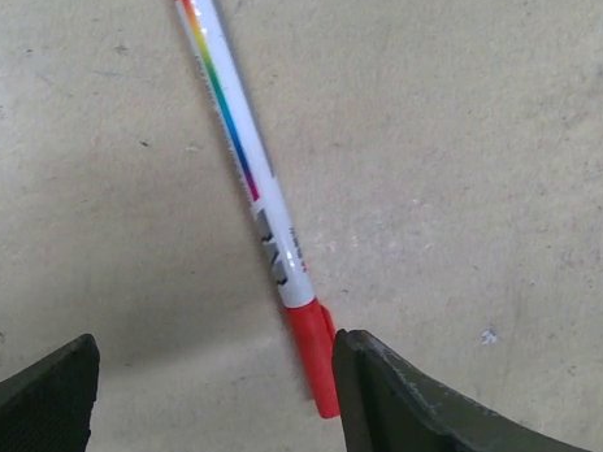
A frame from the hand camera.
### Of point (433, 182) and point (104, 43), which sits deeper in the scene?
Point (433, 182)

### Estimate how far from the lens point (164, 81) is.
15.3 cm

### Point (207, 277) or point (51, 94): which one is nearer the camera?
Point (51, 94)

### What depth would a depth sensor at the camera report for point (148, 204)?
15.9 cm

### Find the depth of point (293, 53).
16.2 cm

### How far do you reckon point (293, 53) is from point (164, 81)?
3.7 cm

